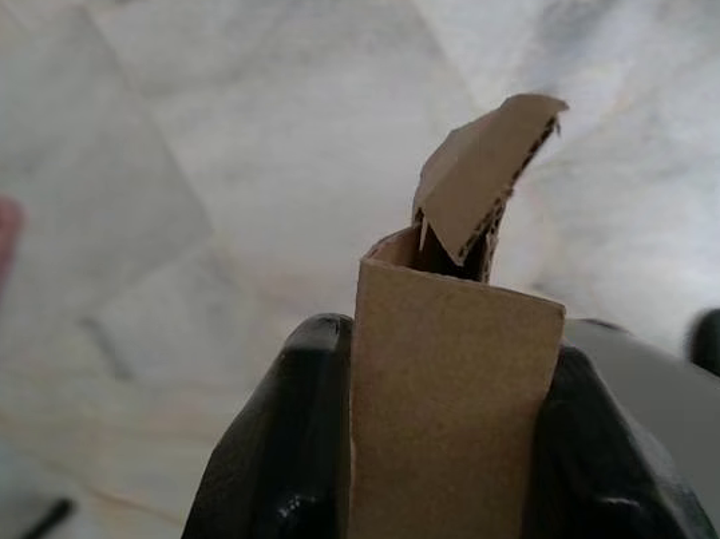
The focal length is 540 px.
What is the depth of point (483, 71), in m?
0.61
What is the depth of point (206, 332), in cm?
67.4
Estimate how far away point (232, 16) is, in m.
0.65
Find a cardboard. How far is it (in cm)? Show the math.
Location: (454, 353)
Edge pixels: (352, 351), (555, 358)
Apparent span = √((555 - 352)² + (358 - 351)²) = 203 px
True span ≈ 2.8 cm
Depth = focal length · true span / apparent span = 540 · 2.8 / 203 = 7.4 cm
